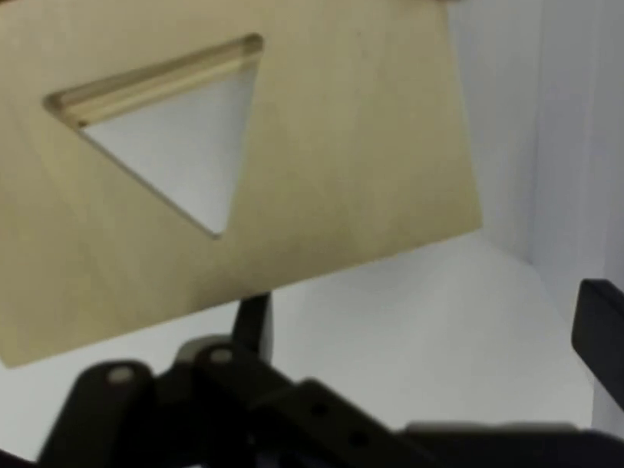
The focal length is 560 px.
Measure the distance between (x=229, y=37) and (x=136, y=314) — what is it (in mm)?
74

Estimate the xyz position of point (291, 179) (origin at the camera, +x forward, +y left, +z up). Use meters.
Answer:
(0.139, 0.005, 0.014)

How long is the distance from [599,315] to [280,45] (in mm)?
104

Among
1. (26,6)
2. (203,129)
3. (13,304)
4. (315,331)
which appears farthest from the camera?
(315,331)

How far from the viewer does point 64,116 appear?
0.433 feet

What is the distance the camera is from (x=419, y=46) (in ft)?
0.429

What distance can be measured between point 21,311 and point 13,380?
17.3 centimetres

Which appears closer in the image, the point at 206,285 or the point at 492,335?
the point at 206,285

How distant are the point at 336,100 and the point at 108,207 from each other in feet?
0.200

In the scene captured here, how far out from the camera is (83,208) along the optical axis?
0.137 metres

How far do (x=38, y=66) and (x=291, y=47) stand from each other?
0.056 meters

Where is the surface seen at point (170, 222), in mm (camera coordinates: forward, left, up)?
(140, 35, 3)

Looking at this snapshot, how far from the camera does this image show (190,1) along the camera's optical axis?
123 millimetres

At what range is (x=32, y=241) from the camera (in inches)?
5.46

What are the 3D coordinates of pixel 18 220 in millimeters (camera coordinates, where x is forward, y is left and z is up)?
(136, 71, 3)

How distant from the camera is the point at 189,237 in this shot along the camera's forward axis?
142mm

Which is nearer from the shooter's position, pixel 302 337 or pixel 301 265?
pixel 301 265

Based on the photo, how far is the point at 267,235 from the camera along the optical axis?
0.474ft

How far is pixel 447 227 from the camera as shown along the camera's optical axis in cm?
14.8

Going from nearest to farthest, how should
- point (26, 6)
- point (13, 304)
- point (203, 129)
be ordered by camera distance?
point (26, 6)
point (13, 304)
point (203, 129)

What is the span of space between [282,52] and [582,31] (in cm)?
17.1

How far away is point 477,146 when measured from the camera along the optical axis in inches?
10.50

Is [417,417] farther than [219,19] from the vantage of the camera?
Yes
